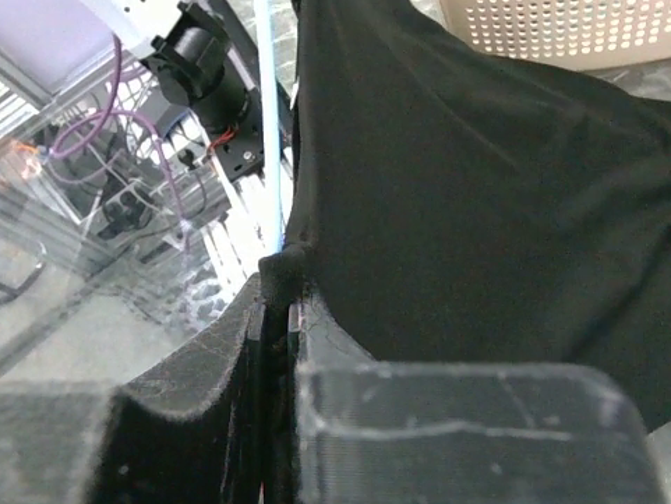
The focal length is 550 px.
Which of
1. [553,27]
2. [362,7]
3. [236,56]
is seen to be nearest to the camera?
[362,7]

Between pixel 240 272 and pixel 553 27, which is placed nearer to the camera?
pixel 553 27

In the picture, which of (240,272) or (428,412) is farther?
(240,272)

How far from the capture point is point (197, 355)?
0.289 ft

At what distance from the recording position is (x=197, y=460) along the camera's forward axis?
0.050 metres

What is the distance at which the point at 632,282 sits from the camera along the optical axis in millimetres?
396

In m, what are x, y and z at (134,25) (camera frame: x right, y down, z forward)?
(-0.191, -0.215, 0.499)

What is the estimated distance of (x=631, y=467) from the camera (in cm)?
3.3

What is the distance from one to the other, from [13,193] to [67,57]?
23.4 cm

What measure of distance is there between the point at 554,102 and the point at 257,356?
41.7cm

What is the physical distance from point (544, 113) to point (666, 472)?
0.865 feet

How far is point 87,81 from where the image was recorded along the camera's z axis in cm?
80.7

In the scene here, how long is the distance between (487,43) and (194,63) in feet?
0.933

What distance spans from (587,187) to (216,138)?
40.4cm

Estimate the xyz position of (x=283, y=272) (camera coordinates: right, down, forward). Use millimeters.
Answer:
(-12, 5, 131)

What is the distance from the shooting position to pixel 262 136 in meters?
0.617

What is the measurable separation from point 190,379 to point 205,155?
2.004ft

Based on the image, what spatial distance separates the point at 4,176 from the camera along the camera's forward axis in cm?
85.3

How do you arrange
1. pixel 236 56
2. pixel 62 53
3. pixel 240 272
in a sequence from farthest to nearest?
pixel 62 53, pixel 236 56, pixel 240 272

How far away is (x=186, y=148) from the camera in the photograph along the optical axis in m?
0.681

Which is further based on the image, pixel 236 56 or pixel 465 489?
pixel 236 56

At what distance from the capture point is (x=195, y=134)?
0.686 meters

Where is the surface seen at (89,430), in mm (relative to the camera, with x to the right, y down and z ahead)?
(-14, 10, 32)
